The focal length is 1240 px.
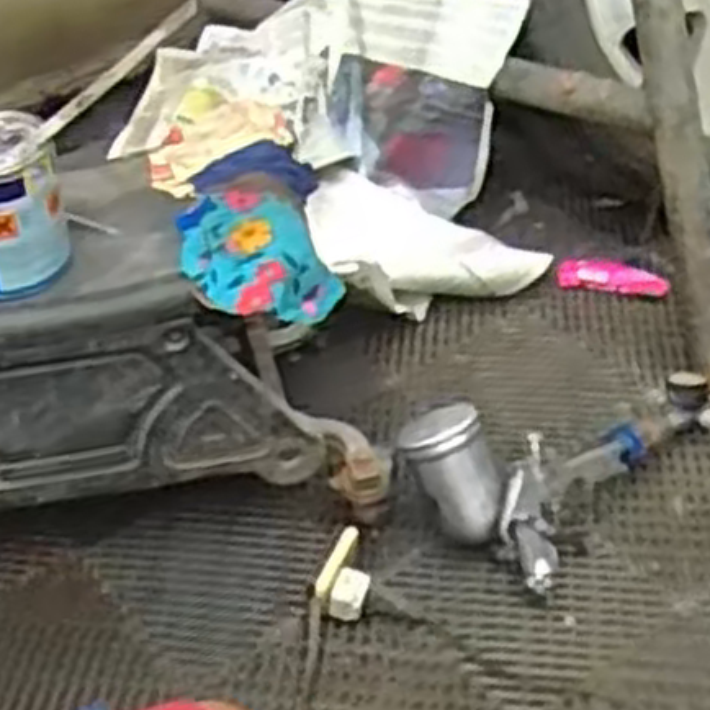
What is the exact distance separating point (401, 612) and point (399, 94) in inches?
26.61

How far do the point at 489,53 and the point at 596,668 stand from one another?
0.714 metres

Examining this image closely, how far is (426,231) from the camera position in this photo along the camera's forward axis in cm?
148.2

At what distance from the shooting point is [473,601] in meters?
1.150

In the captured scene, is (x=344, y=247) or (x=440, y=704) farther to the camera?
(x=344, y=247)

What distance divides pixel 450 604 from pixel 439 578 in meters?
0.030

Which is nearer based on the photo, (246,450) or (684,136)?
(246,450)

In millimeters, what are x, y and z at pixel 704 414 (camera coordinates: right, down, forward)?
(345, 58, 1268)

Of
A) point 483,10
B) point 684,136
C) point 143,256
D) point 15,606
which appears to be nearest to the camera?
point 143,256

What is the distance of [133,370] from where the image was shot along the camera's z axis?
1.043 metres

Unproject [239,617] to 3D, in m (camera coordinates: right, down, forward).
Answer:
(-0.105, 0.236, 1.135)

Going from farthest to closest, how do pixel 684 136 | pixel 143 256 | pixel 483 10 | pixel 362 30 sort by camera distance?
pixel 362 30
pixel 483 10
pixel 684 136
pixel 143 256

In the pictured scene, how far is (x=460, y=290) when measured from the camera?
145.0 cm

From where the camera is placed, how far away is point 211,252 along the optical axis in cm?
100.3

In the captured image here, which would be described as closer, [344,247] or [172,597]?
[172,597]

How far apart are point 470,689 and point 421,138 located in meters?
0.687

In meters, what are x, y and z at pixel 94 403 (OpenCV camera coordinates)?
(-0.224, 0.042, 1.056)

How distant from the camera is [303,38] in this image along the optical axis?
5.462ft

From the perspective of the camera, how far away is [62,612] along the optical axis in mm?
1152

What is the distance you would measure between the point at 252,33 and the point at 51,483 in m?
0.810

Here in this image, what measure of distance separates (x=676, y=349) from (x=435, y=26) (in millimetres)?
468

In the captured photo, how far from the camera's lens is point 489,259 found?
4.688ft

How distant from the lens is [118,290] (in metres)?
0.998
